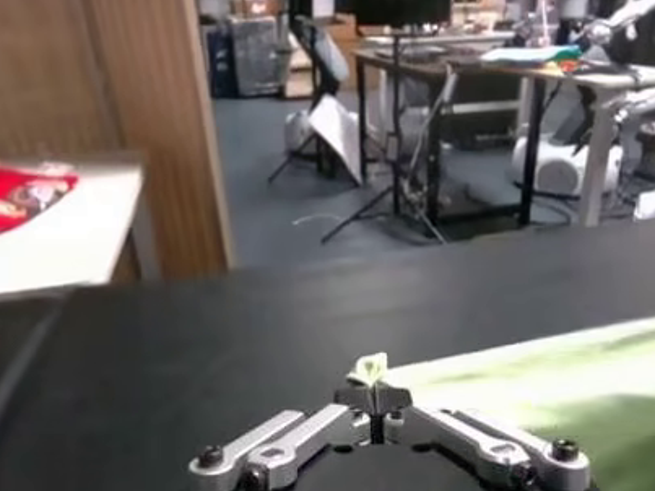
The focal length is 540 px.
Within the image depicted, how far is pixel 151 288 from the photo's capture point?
20.91 inches

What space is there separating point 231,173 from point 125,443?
3.390m

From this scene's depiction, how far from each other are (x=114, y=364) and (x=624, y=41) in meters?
2.815

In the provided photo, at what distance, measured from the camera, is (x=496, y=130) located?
403.4cm

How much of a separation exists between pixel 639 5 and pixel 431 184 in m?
1.237

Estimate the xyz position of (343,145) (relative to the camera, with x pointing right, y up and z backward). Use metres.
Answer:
(0.100, 0.595, -3.231)

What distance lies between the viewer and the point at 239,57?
594.7 centimetres

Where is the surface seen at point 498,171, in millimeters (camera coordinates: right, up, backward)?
(1086, 467, -3372)

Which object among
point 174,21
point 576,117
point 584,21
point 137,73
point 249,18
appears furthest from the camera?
point 249,18

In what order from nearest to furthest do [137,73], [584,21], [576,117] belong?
[137,73] < [584,21] < [576,117]

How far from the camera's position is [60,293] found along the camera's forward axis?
533 mm

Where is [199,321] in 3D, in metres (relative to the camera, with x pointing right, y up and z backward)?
(-0.113, -0.067, -0.473)

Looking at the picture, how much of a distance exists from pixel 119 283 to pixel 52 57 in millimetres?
869

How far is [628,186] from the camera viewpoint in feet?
9.799

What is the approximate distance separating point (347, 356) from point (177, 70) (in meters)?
0.672

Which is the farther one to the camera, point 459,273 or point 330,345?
point 459,273

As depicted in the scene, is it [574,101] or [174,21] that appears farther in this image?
[574,101]

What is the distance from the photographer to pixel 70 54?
1198 millimetres

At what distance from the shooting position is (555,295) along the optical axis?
1.577ft

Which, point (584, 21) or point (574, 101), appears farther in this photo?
point (574, 101)

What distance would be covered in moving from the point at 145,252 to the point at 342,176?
2.407 metres

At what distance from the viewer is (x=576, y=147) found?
278.7 cm

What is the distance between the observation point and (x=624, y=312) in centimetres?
45.0
